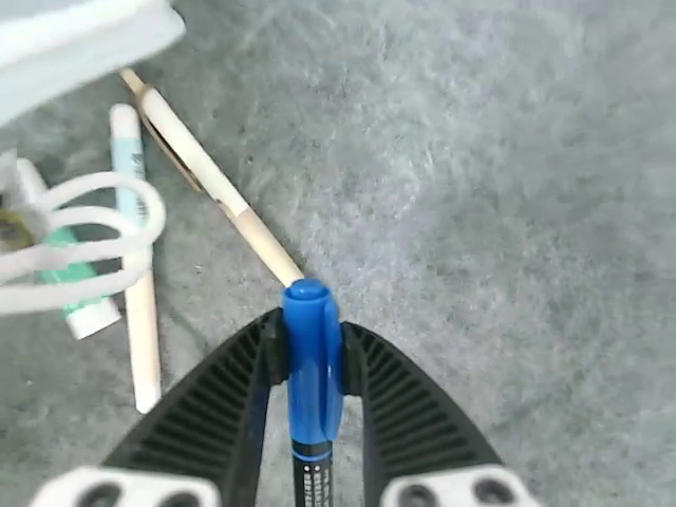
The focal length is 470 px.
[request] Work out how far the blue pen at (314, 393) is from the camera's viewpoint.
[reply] 4.9 in
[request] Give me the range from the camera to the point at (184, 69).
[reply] 8.5 in
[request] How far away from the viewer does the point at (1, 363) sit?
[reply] 9.1 in
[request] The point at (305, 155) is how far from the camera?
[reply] 8.9 in
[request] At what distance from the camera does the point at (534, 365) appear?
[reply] 9.8 in
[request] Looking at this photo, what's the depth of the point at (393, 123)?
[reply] 9.0 in
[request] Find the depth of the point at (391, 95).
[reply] 9.0 in
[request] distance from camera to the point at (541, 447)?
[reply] 10.0 in
